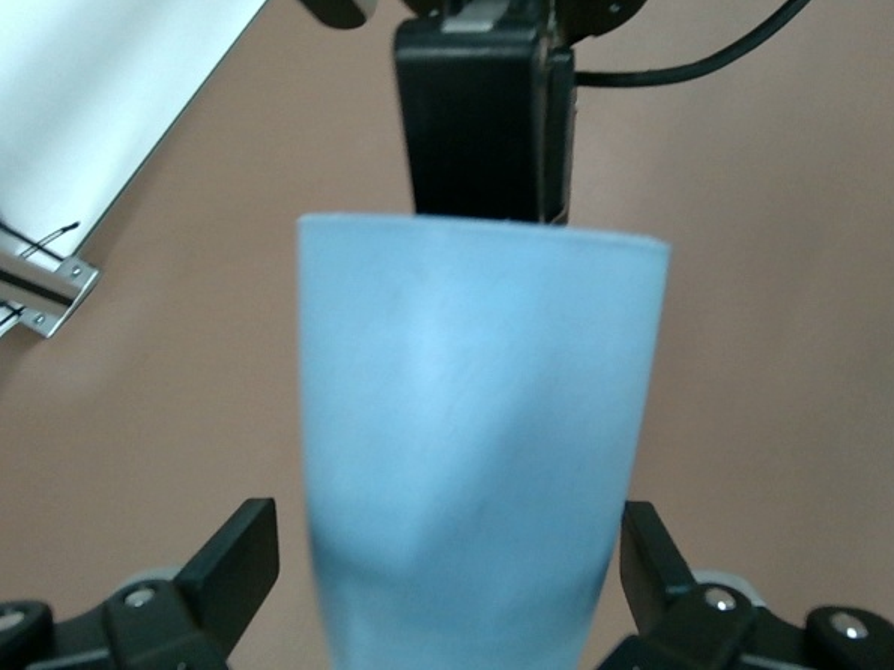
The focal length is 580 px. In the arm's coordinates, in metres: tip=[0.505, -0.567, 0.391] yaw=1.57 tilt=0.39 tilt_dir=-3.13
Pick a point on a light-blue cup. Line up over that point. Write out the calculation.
Light-blue cup: at (475, 353)
Where the gripper would land: (449, 535)
Offset right in the image ≈ 0.010 m
Offset up in the image ≈ 0.037 m
Image right, in the arm's axes = (cos(yaw), sin(yaw)) = (cos(1.57), sin(1.57)) = (0.001, 1.000)
Image up, in the arm's axes = (-sin(yaw), cos(yaw)) = (-1.000, 0.001)
Move = offset right × image right + offset up × image up = 0.010 × (0.001, 1.000) + 0.037 × (-1.000, 0.001) = (-0.037, 0.010) m
Target = tip + move = (0.505, -0.567) + (-0.037, 0.010) = (0.468, -0.557) m
Length of the move = √((-0.037)² + 0.010²) = 0.038 m
Lined up already (within 0.02 m)? 0.038 ≥ 0.02, so no
